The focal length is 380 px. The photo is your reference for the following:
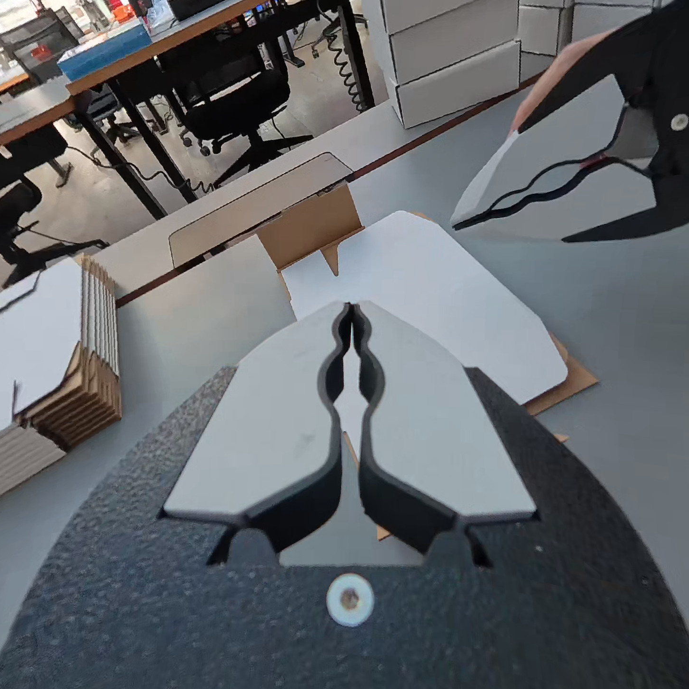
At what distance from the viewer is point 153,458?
7.3cm

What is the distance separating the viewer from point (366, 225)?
40.4 cm

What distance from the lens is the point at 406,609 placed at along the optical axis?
4.9 centimetres

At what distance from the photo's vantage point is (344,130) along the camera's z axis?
1.885 feet

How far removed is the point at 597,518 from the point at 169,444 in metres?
0.077

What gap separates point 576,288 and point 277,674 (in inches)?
11.70

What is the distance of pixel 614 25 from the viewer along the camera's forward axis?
16.83 inches

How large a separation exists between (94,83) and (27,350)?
136.1 centimetres

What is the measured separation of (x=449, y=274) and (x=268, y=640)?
11.90 inches

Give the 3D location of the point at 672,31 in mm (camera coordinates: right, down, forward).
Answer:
(129, -124, 145)

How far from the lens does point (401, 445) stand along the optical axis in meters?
0.074

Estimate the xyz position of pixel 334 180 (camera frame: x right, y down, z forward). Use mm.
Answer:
(-12, -212, 488)

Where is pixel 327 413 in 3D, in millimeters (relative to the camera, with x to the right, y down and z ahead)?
(-4, 15, 82)

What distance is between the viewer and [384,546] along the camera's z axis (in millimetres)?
211

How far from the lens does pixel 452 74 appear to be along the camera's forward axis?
46.4 centimetres

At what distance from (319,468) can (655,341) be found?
0.829ft

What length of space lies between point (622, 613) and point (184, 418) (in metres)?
0.079

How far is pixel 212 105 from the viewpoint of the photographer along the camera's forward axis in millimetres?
1820
